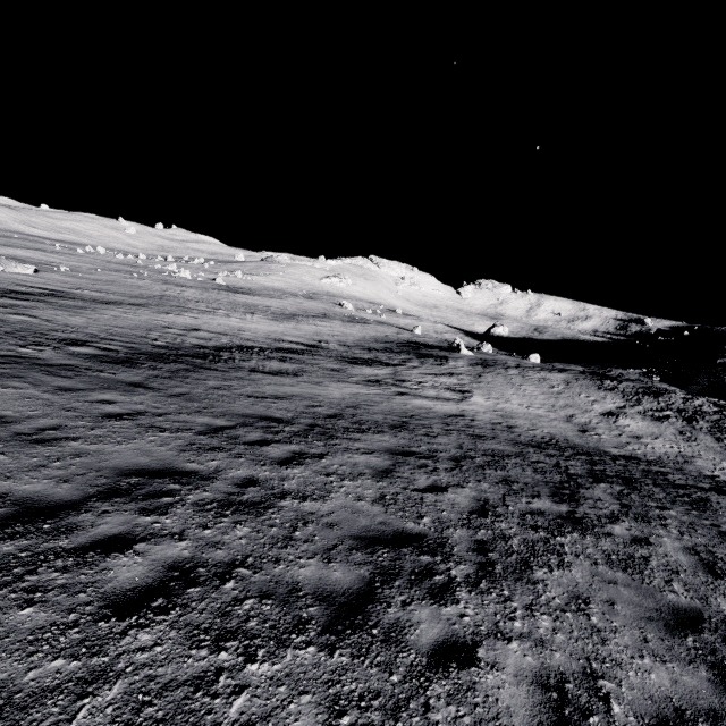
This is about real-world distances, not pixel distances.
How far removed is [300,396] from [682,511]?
11.7m

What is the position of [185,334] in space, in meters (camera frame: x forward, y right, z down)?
(21.42, -10.48, -1.71)

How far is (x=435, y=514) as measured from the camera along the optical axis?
6.72 m

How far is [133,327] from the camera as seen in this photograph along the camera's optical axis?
2042cm

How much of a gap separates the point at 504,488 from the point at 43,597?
8.27 meters

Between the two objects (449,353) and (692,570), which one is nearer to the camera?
(692,570)

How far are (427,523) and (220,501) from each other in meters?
3.48

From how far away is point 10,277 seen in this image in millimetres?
28844

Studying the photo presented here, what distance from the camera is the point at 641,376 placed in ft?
122

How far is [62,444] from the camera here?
21.4ft

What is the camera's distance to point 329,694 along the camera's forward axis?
10.3ft

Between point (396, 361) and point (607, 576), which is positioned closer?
point (607, 576)

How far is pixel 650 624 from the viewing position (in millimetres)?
4895

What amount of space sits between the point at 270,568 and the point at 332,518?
155 centimetres

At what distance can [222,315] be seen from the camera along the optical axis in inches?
1261

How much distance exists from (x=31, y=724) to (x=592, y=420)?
22.1 m

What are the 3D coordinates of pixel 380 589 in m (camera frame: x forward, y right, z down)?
(4.52, 0.22, 2.82)

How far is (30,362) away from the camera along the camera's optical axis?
36.1ft

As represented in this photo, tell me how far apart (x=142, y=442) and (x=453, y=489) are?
653 centimetres

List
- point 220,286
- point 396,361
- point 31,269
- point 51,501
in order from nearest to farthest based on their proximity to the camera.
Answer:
point 51,501, point 396,361, point 31,269, point 220,286

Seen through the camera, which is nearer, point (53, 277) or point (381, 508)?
point (381, 508)

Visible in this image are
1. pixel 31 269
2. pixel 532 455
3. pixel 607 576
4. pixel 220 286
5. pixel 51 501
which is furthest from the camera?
pixel 220 286

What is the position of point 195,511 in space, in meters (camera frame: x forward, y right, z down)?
(5.35, -2.47, 2.18)
